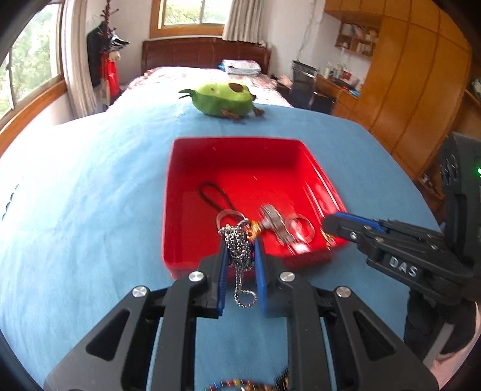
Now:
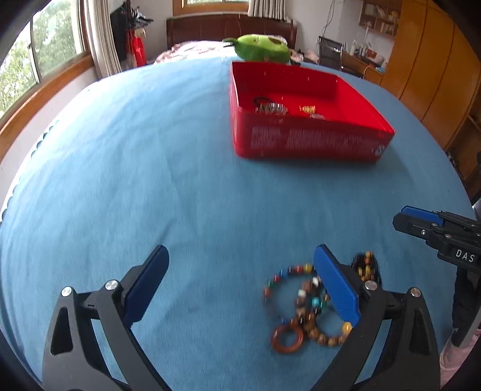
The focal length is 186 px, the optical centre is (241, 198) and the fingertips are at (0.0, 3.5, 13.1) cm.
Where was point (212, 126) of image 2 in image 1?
[152, 234]
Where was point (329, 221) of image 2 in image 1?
[261, 343]
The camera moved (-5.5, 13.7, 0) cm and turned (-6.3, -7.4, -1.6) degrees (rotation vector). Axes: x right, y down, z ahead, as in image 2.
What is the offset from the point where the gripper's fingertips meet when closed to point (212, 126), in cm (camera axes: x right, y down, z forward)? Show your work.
Match in image 1: (152, 234)
Lens distortion: too large to triangulate
Estimated depth ≈ 27.2 cm
Right of the camera ≈ -4.6 cm
Down from the camera ≈ -11.2 cm
From the fingertips = (right, down, depth) - fingertips = (-4.6, -11.2, 27.2) - (0.0, 3.5, 13.1) = (-4.6, -14.7, 14.1) cm
Is that point where the fingertips would close? no
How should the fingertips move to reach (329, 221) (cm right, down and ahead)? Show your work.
Match in image 1: (261, 343)
Lens distortion: too large to triangulate
Estimated depth ≈ 19.3 cm
Right of the camera ≈ 9.9 cm
Down from the camera ≈ 2.6 cm
From the fingertips = (right, down, depth) - fingertips = (9.9, 2.6, 19.3) - (0.0, 3.5, 13.1) = (9.9, -0.9, 6.2) cm
Is that point where the fingertips would close? no
